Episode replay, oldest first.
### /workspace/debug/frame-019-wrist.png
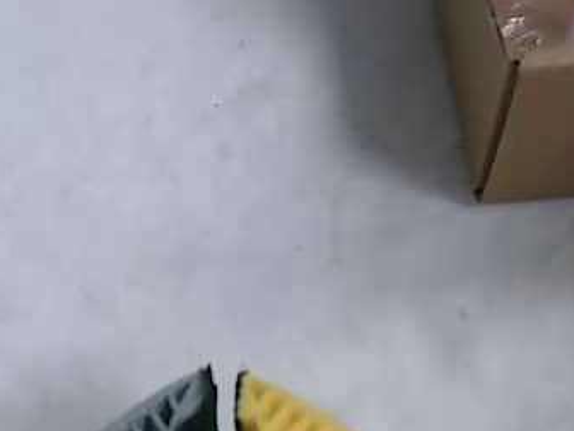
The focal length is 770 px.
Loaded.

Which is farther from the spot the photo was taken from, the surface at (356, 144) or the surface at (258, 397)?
surface at (356, 144)
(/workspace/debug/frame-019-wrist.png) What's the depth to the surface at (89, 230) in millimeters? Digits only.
209
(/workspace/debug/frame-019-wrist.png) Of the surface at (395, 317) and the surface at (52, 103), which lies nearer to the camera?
surface at (395, 317)
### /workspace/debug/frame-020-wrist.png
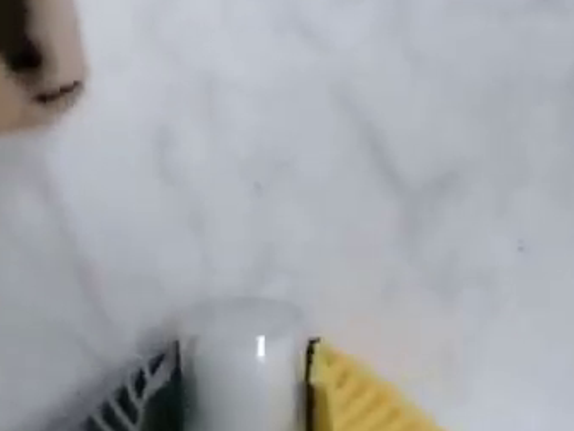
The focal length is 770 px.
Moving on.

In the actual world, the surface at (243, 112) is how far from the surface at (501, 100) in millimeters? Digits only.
42
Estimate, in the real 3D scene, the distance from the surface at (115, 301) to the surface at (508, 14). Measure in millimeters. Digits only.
76
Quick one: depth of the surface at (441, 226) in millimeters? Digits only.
126
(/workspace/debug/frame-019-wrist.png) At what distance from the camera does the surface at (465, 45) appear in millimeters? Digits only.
200
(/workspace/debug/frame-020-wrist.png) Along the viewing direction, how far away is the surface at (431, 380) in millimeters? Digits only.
130
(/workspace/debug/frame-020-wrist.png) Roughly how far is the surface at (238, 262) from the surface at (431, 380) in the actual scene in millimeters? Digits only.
39
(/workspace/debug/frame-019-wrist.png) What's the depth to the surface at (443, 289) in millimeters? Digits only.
190
